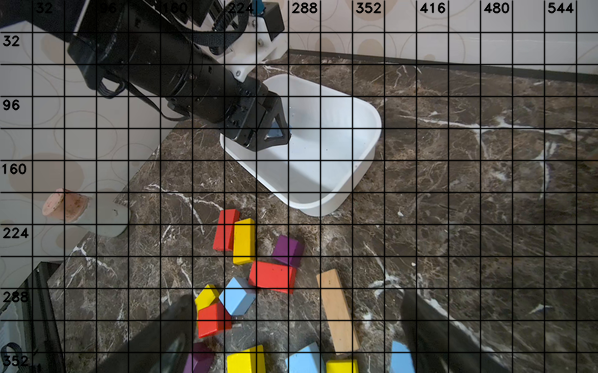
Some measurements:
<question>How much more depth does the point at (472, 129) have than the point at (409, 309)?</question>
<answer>about 190 mm</answer>
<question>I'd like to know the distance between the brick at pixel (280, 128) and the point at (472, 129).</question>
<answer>about 255 mm</answer>
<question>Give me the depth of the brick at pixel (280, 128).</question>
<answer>about 281 mm</answer>
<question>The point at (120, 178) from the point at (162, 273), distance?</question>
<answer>about 354 mm</answer>
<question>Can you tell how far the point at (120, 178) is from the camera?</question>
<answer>about 560 mm</answer>
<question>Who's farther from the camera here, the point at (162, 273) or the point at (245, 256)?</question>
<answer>the point at (162, 273)</answer>
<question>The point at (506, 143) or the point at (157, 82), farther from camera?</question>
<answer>the point at (506, 143)</answer>
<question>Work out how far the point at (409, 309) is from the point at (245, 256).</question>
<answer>about 248 mm</answer>
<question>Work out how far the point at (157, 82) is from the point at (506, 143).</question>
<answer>about 381 mm</answer>
